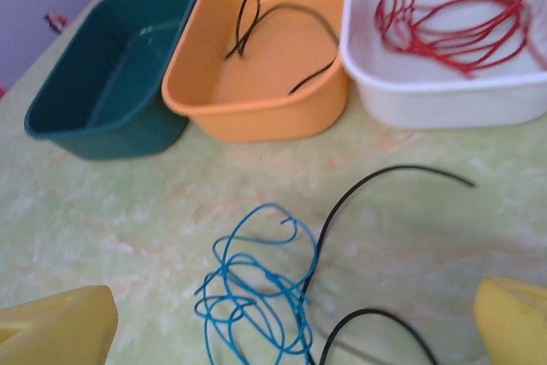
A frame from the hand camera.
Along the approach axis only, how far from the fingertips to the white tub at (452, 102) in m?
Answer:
0.161 m forward.
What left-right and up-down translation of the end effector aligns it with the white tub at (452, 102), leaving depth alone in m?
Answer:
0.107 m to the right and 0.006 m up in the gripper frame.
